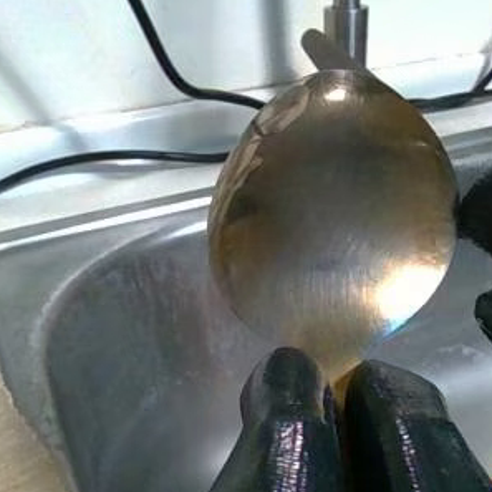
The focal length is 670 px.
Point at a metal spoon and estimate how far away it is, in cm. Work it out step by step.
Location: (328, 232)
Opposite edges: (261, 334), (407, 103)
Span in pixels = √((407 - 261)² + (334 - 103)²) = 273 px
Actual span ≈ 5.1 cm
Distance from the camera = focal length × actual span / span in pixels = 670 × 5.1 / 273 = 12.5 cm
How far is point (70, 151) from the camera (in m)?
0.43
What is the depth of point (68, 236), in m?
0.37
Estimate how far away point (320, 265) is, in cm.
11.6
